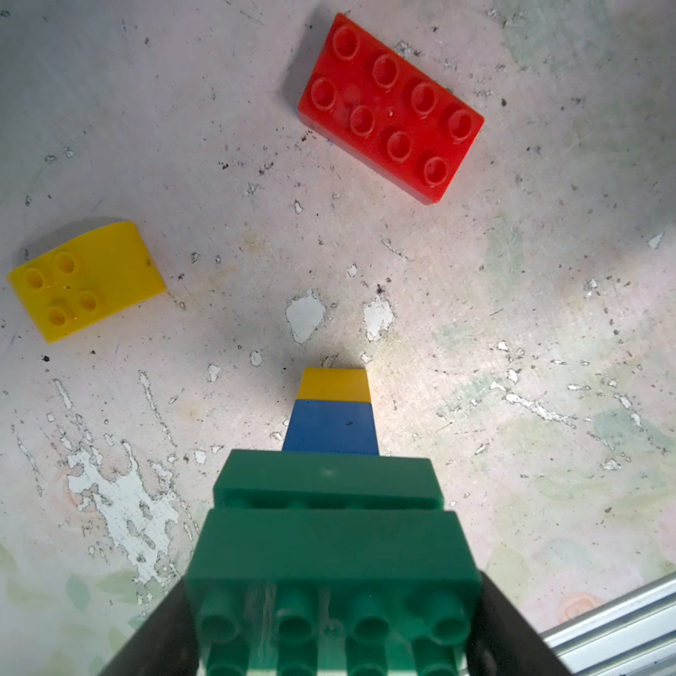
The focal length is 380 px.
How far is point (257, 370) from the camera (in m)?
0.192
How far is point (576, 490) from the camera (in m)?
0.213
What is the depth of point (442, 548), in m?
0.071
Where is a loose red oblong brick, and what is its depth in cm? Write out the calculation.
Location: (391, 109)
Edge pixels: (316, 63), (461, 163)
Span in pixels = sqrt((461 - 316)^2 + (163 - 63)^2) = 176 px
Physical span: about 6.3 cm
Distance = focal length * physical span / span in pixels = 380 * 6.3 / 176 = 13.6 cm
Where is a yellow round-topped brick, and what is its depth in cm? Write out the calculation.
Location: (85, 279)
Edge pixels: (25, 308), (148, 251)
Span in pixels = sqrt((148 - 25)^2 + (308 - 251)^2) = 136 px
Physical span: about 5.8 cm
Distance = focal length * physical span / span in pixels = 380 * 5.8 / 136 = 16.2 cm
